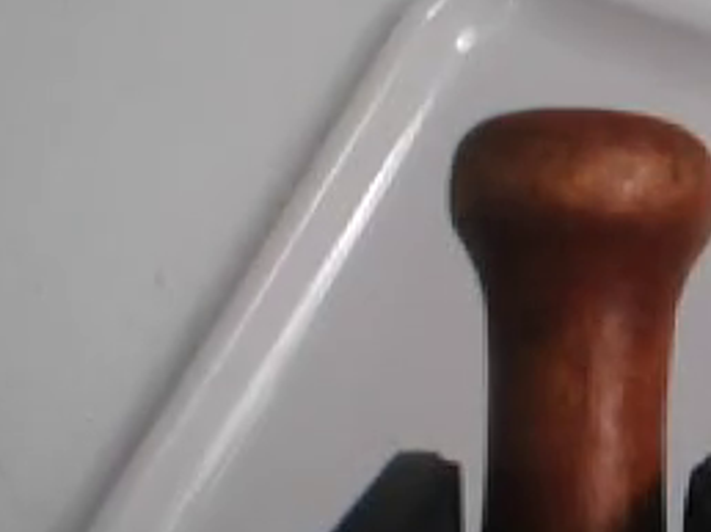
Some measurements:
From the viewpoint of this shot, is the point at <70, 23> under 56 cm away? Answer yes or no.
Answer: Yes.
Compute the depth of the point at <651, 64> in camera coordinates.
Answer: 33.0 cm.
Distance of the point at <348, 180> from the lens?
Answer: 33.8 cm.
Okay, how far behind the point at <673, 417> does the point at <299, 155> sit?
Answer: 5.0 cm.
